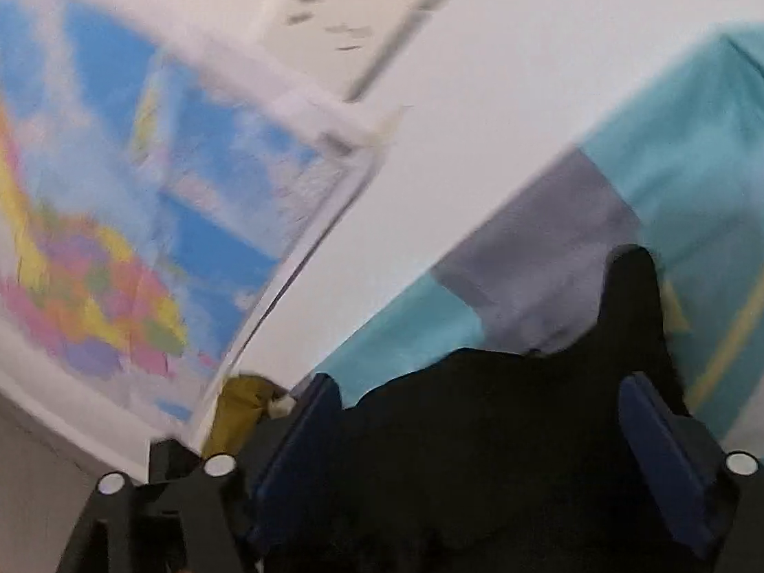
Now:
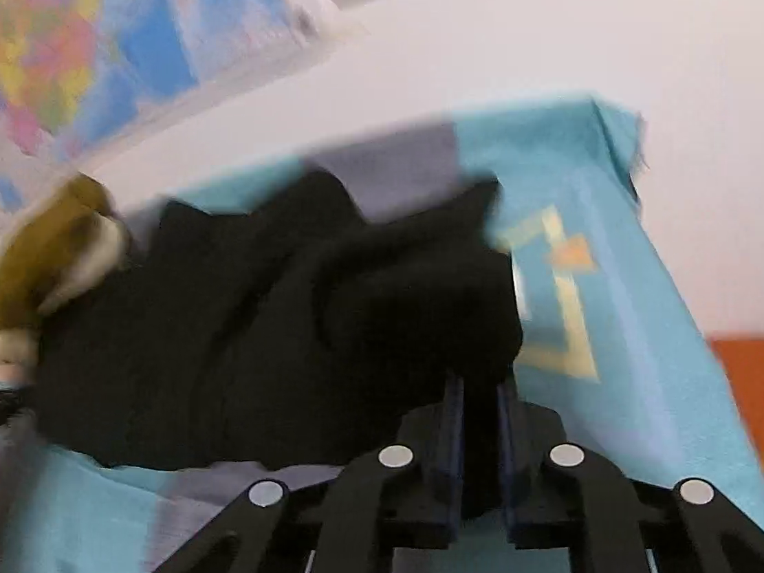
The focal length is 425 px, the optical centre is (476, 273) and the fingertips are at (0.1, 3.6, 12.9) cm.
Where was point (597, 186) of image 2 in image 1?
out of view
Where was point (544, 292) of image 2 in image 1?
out of view
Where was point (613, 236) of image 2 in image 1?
out of view
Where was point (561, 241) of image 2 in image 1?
out of view
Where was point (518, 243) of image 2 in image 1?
out of view
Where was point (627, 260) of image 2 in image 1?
out of view
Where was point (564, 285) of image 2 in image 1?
out of view
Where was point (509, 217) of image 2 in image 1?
[728, 289]
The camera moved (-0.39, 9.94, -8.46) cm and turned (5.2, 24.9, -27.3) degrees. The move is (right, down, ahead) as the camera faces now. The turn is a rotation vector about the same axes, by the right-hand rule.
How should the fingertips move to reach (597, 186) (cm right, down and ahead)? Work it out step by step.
In image 1: out of view, so can't triangulate
Estimated depth ≈ 32.0 cm
Right of the camera ≈ 9.5 cm
Down from the camera ≈ -6.8 cm
From the fingertips = (right, down, depth) − fingertips = (9.5, -6.8, 32.0) − (0.1, 3.6, 12.9) = (9.4, -10.4, 19.1) cm
Would the fingertips close on that exact spot? no
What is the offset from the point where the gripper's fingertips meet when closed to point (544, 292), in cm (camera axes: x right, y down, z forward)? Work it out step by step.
In image 1: out of view, so can't triangulate
Estimated depth ≈ 24.4 cm
Right of the camera = (x − centre x) × depth ÷ focal length = (544 − 476) × 24.4 ÷ 425 = 3.9 cm
Down from the camera = (y − centre y) × depth ÷ focal length = (292 − 273) × 24.4 ÷ 425 = 1.1 cm
From the fingertips = (right, down, depth) − fingertips = (3.9, 1.1, 24.4) − (0.1, 3.6, 12.9) = (3.8, -2.5, 11.5) cm
Would the fingertips close on that exact spot? no
